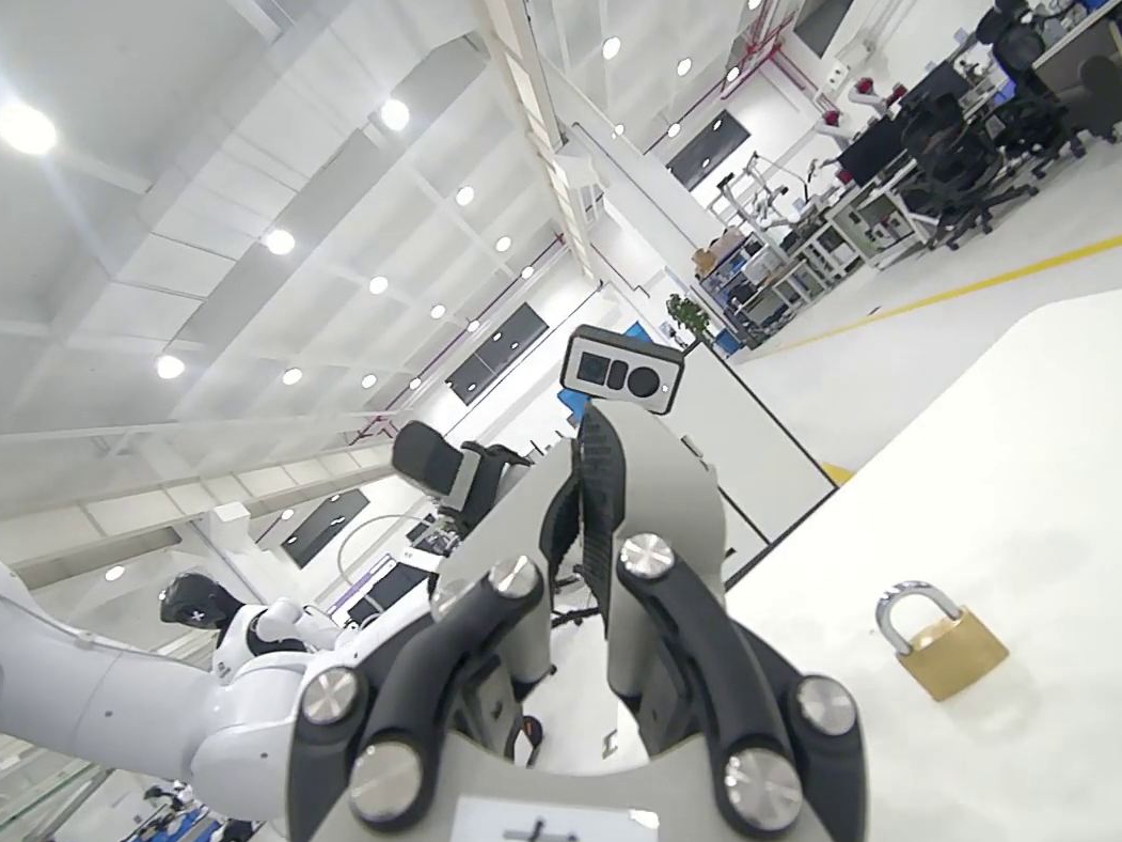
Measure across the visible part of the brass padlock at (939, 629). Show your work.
True span ≈ 4.2 cm
Edges: (902, 664), (964, 608)
Apparent span = sqrt((964 - 902)^2 + (664 - 608)^2) = 84 px
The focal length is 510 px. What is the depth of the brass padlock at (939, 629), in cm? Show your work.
Distance = focal length * true span / apparent span = 510 * 4.2 / 84 = 25.5 cm
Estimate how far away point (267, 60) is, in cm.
278.6
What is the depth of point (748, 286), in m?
5.75
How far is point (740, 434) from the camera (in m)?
2.13
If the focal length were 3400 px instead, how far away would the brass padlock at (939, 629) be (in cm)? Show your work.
Distance = focal length * true span / apparent span = 3400 * 4.2 / 84 = 170.0 cm
